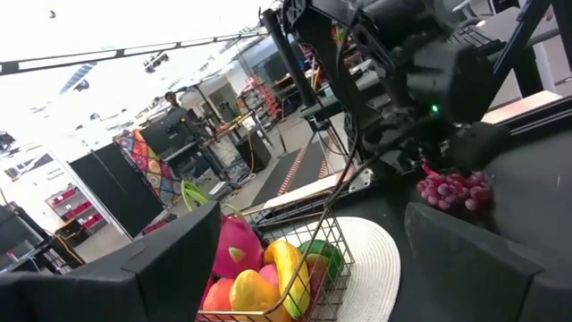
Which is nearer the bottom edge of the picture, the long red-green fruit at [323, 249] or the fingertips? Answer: The long red-green fruit at [323, 249] is closer to the bottom edge than the fingertips.
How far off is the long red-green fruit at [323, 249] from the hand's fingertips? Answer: Looks like 34.0 centimetres.
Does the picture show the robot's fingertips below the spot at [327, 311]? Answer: No.
